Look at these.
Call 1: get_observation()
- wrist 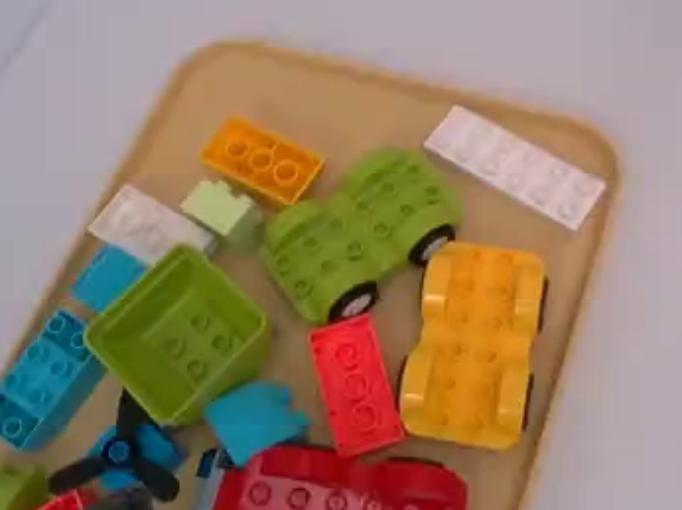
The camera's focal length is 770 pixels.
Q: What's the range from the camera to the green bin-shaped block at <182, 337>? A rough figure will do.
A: The picture puts the green bin-shaped block at <182, 337> at a depth of 38 centimeters.
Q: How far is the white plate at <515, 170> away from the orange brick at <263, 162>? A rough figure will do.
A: Measured point to point, the white plate at <515, 170> and the orange brick at <263, 162> are 13 centimeters apart.
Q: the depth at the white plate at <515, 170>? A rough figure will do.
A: The range from the camera to the white plate at <515, 170> is 40 centimeters.
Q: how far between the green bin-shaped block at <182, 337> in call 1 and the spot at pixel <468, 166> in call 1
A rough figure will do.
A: The vector from the green bin-shaped block at <182, 337> in call 1 to the spot at pixel <468, 166> in call 1 has a length of 17 centimeters.
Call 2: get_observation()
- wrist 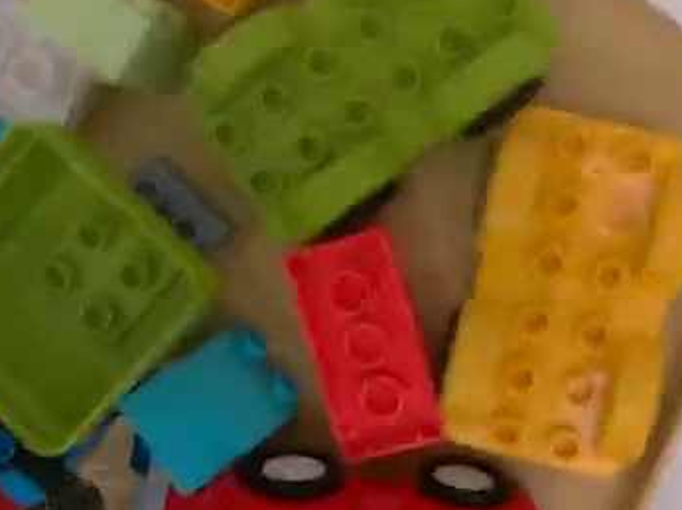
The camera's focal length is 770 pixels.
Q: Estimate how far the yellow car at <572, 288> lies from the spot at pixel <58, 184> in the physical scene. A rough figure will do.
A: Going straight from the spot at pixel <58, 184> to the yellow car at <572, 288> covers 14 centimeters.
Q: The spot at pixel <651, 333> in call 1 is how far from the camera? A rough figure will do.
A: Looking through the camera, the spot at pixel <651, 333> in call 1 is about 36 centimeters away.
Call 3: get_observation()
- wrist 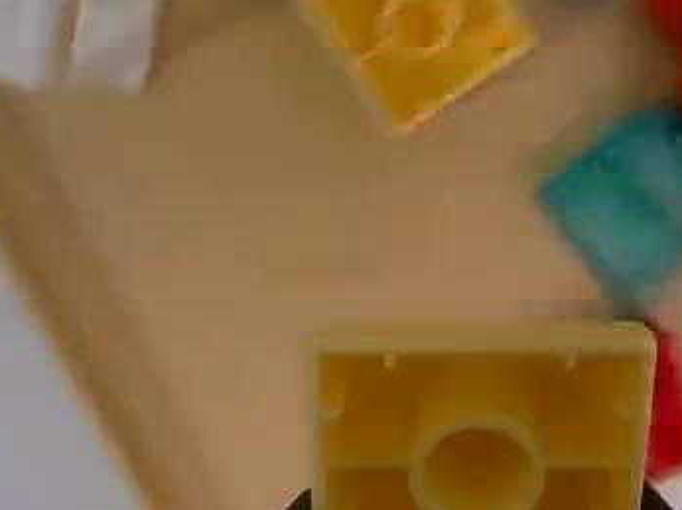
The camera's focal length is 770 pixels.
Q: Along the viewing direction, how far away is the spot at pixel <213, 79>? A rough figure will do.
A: Relative to the camera, the spot at pixel <213, 79> sits at a depth of 17 centimeters.
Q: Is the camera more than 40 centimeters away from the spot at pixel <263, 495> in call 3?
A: No.
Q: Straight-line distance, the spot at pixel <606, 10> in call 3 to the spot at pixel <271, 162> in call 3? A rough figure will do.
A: The distance separating the spot at pixel <606, 10> in call 3 and the spot at pixel <271, 162> in call 3 is roughly 8 centimeters.
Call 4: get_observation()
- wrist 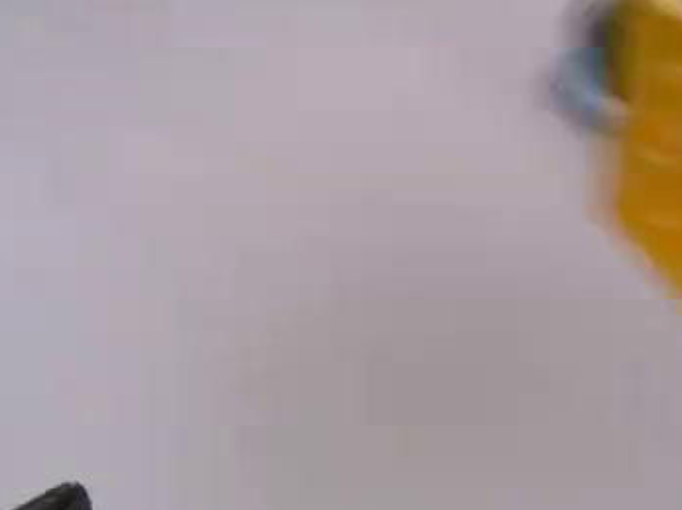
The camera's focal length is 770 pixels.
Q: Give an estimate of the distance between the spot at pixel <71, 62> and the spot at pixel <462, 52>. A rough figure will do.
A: The straight-line distance between the spot at pixel <71, 62> and the spot at pixel <462, 52> is 25 centimeters.
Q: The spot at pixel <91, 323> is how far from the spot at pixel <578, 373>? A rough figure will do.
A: The spot at pixel <578, 373> and the spot at pixel <91, 323> sit about 22 centimeters from each other.
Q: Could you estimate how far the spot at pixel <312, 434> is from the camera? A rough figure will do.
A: The picture puts the spot at pixel <312, 434> at a depth of 31 centimeters.
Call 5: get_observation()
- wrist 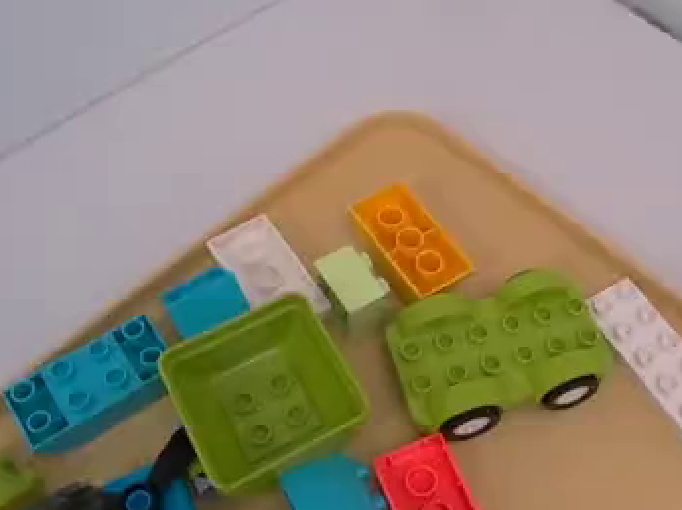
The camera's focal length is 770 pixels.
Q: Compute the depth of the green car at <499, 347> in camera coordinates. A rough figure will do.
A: The estimated depth of the green car at <499, 347> from the camera is 34 centimeters.
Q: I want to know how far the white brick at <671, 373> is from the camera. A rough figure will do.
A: The picture puts the white brick at <671, 373> at a depth of 34 centimeters.
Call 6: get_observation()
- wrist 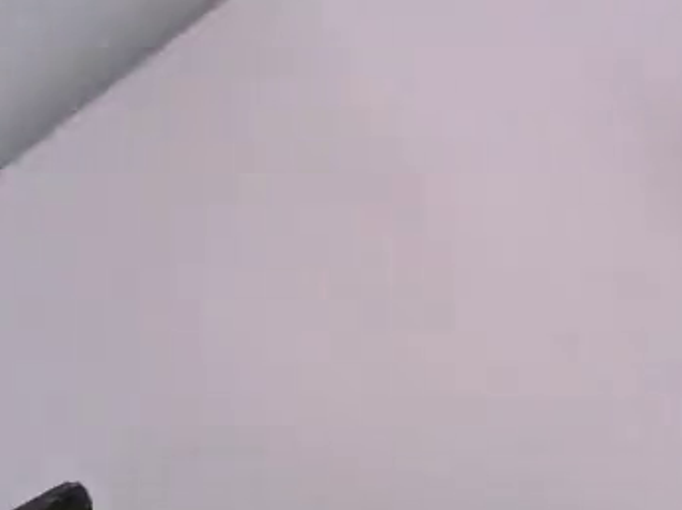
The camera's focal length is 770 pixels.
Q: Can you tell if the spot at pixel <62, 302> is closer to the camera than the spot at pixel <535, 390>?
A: No.
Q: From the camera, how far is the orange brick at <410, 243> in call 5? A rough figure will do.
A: Along the camera's viewing axis, the orange brick at <410, 243> in call 5 is 38 centimeters out.
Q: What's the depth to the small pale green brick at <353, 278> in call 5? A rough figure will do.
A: Measured from the camera, the small pale green brick at <353, 278> in call 5 is 35 centimeters away.
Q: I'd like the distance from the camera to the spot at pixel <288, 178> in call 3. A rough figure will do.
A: The spot at pixel <288, 178> in call 3 appears at a camera distance of 17 centimeters.
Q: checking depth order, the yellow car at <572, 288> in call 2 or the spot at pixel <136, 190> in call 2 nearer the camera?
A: Depth-wise, of the yellow car at <572, 288> in call 2 and the spot at pixel <136, 190> in call 2, the nearer is the yellow car at <572, 288> in call 2.
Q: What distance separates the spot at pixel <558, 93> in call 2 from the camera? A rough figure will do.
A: The scene depth at the spot at pixel <558, 93> in call 2 is 22 centimeters.
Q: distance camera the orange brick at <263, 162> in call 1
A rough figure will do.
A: The range from the camera to the orange brick at <263, 162> in call 1 is 42 centimeters.
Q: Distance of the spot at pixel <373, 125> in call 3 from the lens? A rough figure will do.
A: The depth of the spot at pixel <373, 125> in call 3 is 17 centimeters.
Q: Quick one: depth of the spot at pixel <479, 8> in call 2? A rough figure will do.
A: The spot at pixel <479, 8> in call 2 sits 19 centimeters from the camera.
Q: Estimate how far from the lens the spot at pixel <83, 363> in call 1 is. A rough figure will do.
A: From where the picture was taken, the spot at pixel <83, 363> in call 1 is about 40 centimeters away.
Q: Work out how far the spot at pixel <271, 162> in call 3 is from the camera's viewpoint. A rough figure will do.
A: Seen from the camera, the spot at pixel <271, 162> in call 3 lies at a depth of 17 centimeters.
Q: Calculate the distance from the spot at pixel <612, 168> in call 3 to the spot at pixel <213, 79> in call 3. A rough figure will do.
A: A straight line from the spot at pixel <612, 168> in call 3 to the spot at pixel <213, 79> in call 3 would be 9 centimeters long.
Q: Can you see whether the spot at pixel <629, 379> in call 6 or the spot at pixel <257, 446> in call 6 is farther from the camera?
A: Checking the spot at pixel <629, 379> in call 6 against the spot at pixel <257, 446> in call 6, the farther from the camera turns out to be the spot at pixel <257, 446> in call 6.
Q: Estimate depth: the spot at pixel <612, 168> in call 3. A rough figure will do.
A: From where the picture was taken, the spot at pixel <612, 168> in call 3 is about 16 centimeters away.
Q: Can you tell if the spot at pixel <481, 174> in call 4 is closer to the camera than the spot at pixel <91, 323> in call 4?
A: No.
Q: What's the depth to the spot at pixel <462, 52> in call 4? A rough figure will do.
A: From where the picture was taken, the spot at pixel <462, 52> in call 4 is about 53 centimeters away.
